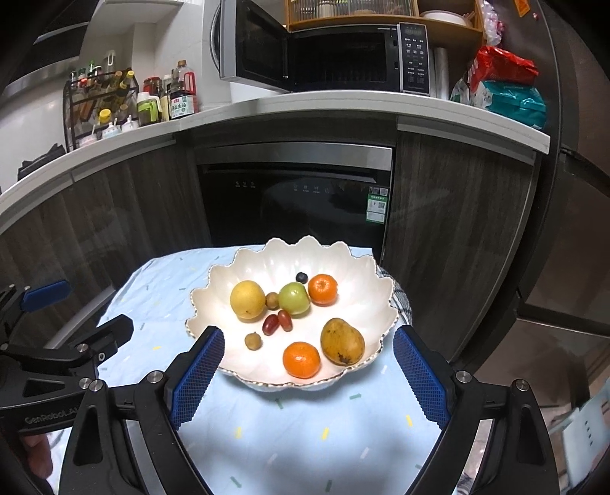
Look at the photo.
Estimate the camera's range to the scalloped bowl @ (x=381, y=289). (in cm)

32.5 centimeters

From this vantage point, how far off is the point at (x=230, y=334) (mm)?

317 millimeters

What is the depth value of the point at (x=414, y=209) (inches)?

18.5 inches

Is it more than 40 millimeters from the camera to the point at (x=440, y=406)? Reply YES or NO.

YES

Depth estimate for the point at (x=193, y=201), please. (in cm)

73.7 centimeters

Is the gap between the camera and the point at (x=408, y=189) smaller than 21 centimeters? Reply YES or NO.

NO

